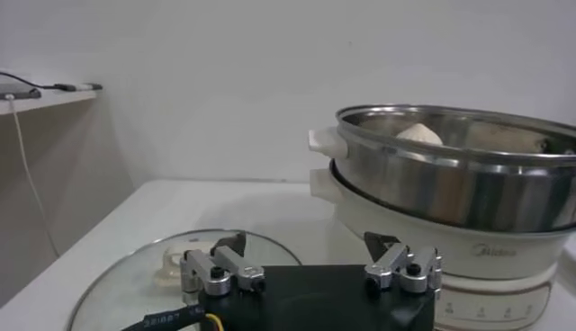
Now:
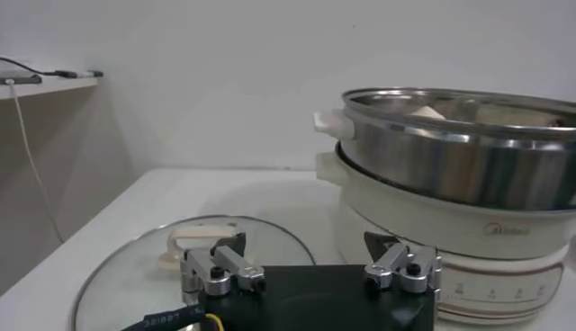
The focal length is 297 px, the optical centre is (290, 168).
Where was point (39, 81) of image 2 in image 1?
[38, 95]
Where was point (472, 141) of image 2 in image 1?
[461, 166]
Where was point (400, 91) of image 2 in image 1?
[393, 108]
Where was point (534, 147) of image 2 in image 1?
[520, 173]
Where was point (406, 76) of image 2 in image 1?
[400, 91]
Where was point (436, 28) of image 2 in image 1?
[429, 45]
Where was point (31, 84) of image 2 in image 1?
[31, 98]
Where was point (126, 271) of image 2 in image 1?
[121, 286]
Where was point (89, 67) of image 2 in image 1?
[87, 79]
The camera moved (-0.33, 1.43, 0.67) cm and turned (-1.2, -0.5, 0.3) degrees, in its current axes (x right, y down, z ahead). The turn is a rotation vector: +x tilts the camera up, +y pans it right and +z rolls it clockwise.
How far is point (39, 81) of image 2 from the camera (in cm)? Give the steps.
Match in image 1: (38, 95)
Lens distortion: small
With the camera's turn undone = (38, 95) rotated by (1.2, 0.5, -0.3) degrees = (41, 90)
Disparity in y = 90 - 81 = 9 px, too small to triangulate
Estimated depth: about 49.4 cm
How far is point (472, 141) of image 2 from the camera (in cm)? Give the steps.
Match in image 1: (461, 166)
Lens distortion: small
With the camera's turn undone = (461, 166) rotated by (1.2, 0.5, -0.3) degrees = (465, 159)
Disparity in y = 159 - 141 = 18 px
Pixels from centre = 159 - 168 = -9 px
Depth = (focal length * move down - pixels from centre * move ahead) / disparity = (297 * 1.43 - (-9) * 0.67) / 18 = (424.71 - (-6.03)) / 18 = 430.74 / 18 = 23.9 cm
